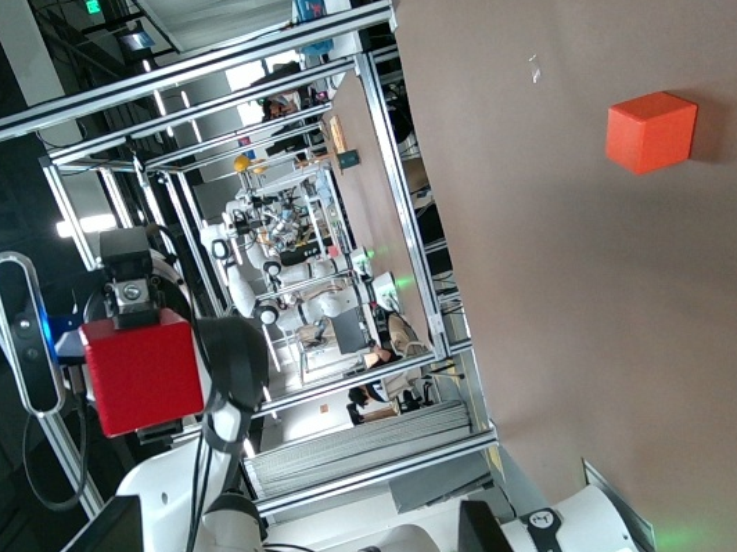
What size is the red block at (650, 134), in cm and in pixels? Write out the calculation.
Real size ≈ 6.9 cm
Edges: (647, 171), (654, 93)
Size in pixels = √((654 − 647)² + (171 − 93)²) = 78 px
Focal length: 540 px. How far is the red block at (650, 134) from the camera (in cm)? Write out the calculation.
Depth = focal length × real size ÷ size in pixels = 540 × 6.9 ÷ 78 = 47.8 cm
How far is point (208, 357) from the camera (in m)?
0.48
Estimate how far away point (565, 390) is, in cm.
92.4
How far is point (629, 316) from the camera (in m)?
0.65
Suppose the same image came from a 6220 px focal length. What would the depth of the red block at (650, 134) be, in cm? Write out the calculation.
Depth = focal length × real size ÷ size in pixels = 6220 × 6.9 ÷ 78 = 550.2 cm
